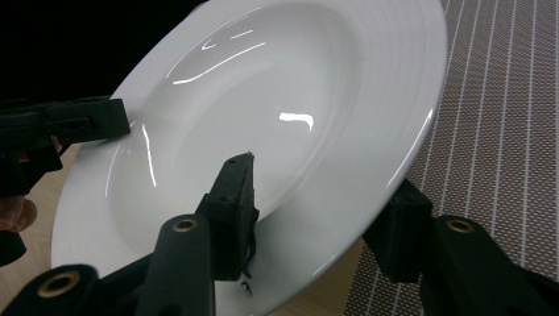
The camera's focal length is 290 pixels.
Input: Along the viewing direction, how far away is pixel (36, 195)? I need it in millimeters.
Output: approx. 411mm
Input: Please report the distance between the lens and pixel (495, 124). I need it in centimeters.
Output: approx. 18.5cm
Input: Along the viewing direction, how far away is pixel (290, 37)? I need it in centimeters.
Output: approx. 16.9cm
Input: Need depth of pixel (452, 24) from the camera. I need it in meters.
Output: approx. 0.254m
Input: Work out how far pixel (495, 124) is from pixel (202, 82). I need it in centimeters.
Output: approx. 19.7cm
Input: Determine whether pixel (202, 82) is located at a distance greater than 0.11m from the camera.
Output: yes
